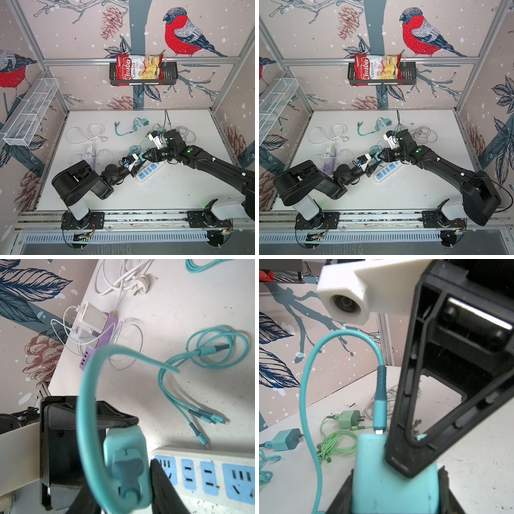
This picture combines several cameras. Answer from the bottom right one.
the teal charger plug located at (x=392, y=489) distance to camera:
7 cm
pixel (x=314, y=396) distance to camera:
62 cm
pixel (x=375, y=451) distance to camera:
8 cm
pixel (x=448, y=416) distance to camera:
7 cm
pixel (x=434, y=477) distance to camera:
8 cm
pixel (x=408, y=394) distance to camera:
8 cm
